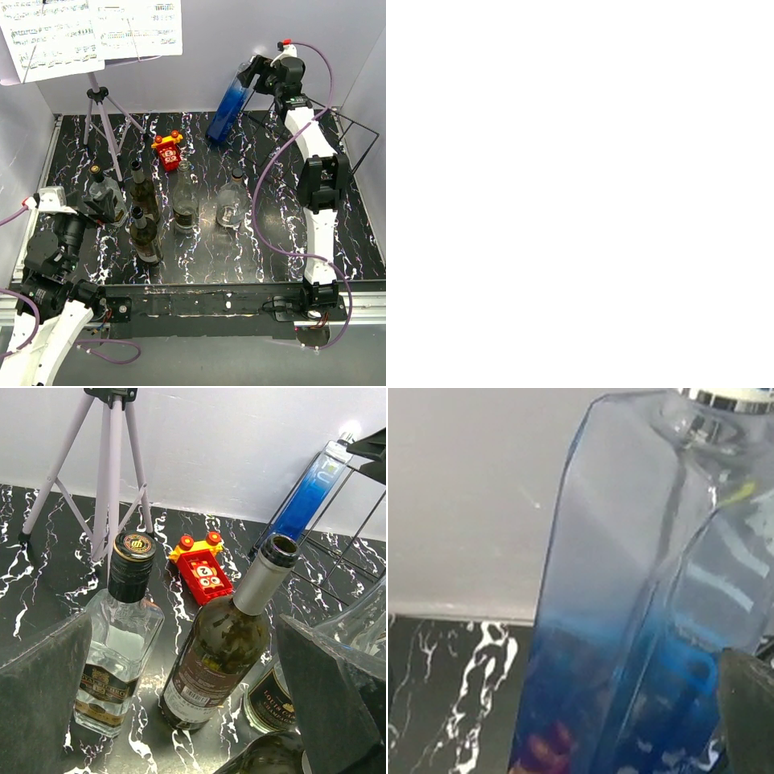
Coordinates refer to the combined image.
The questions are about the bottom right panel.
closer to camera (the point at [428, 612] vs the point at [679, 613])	point at [679, 613]
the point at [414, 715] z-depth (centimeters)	47.1
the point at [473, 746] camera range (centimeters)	43.6
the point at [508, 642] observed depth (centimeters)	46.2
